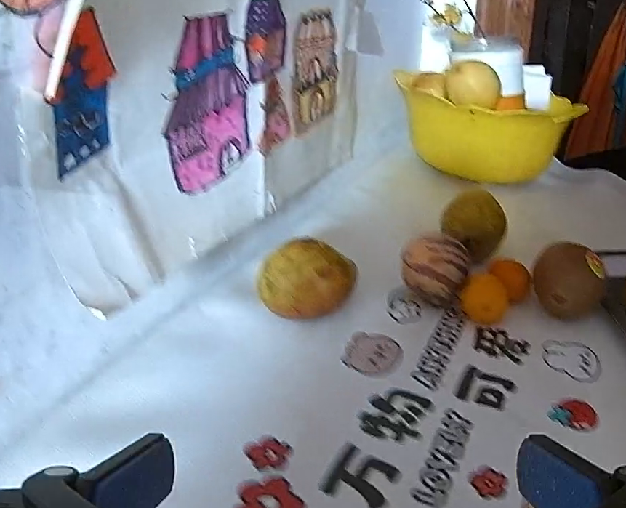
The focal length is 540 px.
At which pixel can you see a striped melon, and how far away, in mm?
(435, 270), 343 mm

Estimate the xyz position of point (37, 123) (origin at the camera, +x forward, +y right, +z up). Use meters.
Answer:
(0.222, -0.127, 0.062)

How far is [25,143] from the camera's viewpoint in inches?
8.62

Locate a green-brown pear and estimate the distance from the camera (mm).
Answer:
(473, 224), 396 mm

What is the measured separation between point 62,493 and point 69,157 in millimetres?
200

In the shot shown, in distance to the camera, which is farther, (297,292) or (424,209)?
(424,209)

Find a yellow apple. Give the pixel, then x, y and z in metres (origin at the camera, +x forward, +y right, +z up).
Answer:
(306, 279), at (0.318, -0.004, -0.015)

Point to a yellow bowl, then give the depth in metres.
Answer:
(486, 139), 0.517 metres

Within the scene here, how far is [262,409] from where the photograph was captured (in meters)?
0.28

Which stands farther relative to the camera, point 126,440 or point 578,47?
point 578,47

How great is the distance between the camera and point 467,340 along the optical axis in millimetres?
334

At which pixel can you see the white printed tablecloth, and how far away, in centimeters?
(210, 386), 28.8 centimeters

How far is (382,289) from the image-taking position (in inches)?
15.08

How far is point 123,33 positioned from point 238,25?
0.10m

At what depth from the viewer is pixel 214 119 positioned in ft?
1.10

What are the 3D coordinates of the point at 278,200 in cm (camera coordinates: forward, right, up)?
(42.2, -2.7, 4.2)

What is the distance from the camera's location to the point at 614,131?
3.534ft

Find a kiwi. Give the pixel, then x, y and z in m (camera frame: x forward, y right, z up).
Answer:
[568, 281], at (0.335, 0.171, -0.016)

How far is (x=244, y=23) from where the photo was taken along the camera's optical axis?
33.0 cm

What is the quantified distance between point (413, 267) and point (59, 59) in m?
0.25

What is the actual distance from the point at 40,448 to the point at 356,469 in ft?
0.53

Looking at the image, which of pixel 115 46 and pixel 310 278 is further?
pixel 310 278

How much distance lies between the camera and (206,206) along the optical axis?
0.34 metres
